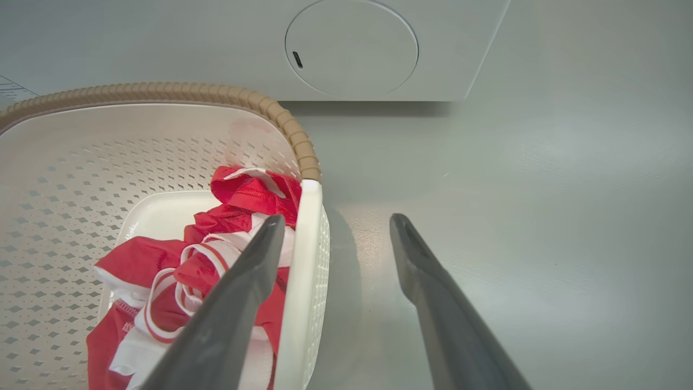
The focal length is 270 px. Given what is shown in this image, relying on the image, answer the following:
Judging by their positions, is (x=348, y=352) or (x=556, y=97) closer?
(x=348, y=352)

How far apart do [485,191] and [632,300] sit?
0.159 metres

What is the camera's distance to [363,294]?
8.94 inches

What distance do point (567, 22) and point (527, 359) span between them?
387 millimetres

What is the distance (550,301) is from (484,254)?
6.8 cm

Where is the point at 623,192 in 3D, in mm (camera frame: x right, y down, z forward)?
(273, -21, 253)

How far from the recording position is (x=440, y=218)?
10.58 inches

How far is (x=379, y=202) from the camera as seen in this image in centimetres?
26.5

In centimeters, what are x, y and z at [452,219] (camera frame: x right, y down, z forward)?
(10.6, 0.6, 26.8)

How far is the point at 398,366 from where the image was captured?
21.2cm

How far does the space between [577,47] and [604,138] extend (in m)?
0.121

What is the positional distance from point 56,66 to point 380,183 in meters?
0.419

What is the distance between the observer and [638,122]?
26.7cm

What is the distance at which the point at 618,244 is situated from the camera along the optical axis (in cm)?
24.2

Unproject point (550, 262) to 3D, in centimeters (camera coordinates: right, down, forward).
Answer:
(19.1, 4.6, 24.6)

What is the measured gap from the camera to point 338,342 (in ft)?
0.699

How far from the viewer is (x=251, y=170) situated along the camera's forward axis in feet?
0.675

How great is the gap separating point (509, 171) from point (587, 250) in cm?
10.2

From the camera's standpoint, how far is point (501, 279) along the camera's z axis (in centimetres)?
24.7

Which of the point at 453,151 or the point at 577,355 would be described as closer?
the point at 577,355
